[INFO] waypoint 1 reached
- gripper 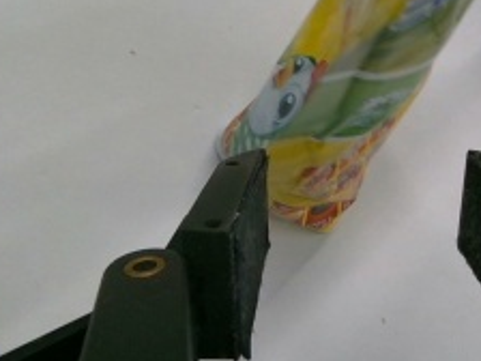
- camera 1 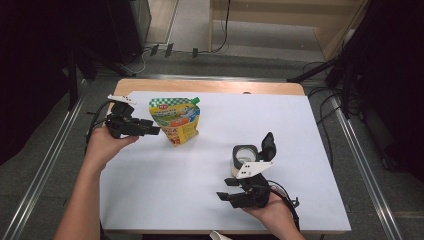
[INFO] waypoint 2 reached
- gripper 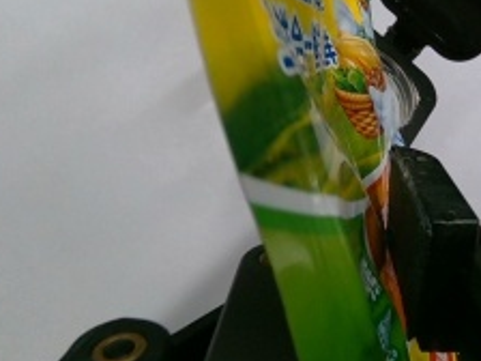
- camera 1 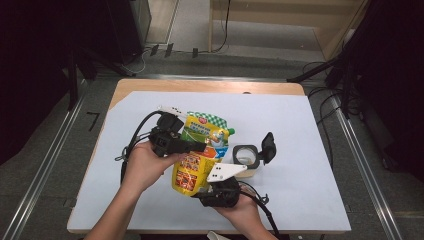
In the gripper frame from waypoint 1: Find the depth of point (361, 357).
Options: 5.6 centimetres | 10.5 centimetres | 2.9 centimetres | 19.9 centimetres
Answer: 19.9 centimetres
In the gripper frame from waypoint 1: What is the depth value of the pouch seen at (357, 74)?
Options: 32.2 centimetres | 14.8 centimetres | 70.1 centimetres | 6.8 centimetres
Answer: 14.8 centimetres
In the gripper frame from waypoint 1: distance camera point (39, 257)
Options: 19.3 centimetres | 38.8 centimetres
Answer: 19.3 centimetres
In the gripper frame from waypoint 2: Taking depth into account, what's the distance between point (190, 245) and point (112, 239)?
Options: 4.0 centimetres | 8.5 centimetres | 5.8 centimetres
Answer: 4.0 centimetres
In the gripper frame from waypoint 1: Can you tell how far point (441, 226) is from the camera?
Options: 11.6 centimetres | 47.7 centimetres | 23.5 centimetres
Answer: 23.5 centimetres
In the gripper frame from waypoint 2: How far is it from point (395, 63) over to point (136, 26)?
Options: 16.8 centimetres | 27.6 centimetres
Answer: 16.8 centimetres
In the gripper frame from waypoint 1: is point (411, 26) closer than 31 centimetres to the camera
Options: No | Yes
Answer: Yes
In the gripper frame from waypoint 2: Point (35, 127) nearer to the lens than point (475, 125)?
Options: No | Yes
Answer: Yes
